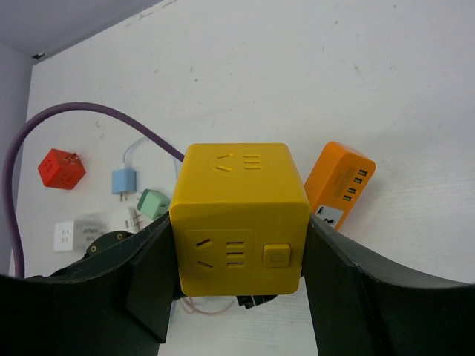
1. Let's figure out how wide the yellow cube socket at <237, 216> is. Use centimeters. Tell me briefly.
The yellow cube socket at <237, 216> is approximately 5.6 cm in width.
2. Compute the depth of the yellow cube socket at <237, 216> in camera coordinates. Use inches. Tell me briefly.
The distance from the camera to the yellow cube socket at <237, 216> is 4.6 in.
